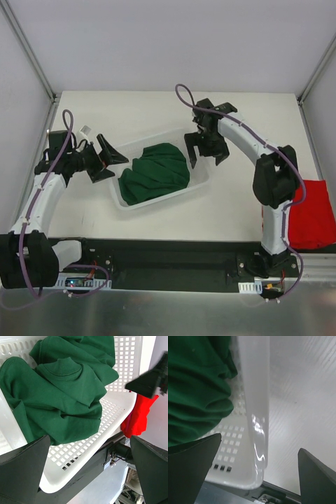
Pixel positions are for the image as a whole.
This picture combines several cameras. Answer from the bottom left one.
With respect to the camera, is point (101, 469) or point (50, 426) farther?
point (101, 469)

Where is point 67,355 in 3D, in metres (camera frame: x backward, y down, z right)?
(-0.233, -0.108, -0.027)

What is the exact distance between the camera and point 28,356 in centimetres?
23.7

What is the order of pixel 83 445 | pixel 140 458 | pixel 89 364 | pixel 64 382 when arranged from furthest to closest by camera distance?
pixel 83 445
pixel 89 364
pixel 64 382
pixel 140 458

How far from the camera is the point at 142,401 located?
23.81 inches

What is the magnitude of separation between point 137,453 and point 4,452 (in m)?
0.231

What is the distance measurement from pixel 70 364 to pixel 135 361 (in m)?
0.236

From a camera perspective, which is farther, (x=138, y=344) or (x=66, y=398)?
(x=138, y=344)

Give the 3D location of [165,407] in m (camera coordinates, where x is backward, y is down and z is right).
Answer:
(-0.775, -0.071, 0.476)

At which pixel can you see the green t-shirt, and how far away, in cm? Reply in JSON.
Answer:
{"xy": [58, 395], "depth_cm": 23.6}

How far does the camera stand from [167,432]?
2.592 ft

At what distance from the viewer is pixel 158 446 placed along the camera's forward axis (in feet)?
2.739

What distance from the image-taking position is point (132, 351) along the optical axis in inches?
14.14

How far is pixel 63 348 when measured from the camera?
0.226 m

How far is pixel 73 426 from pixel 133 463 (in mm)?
453

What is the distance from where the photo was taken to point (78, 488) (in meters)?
0.498

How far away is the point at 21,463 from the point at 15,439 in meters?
0.073

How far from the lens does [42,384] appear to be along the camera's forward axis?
0.219 meters
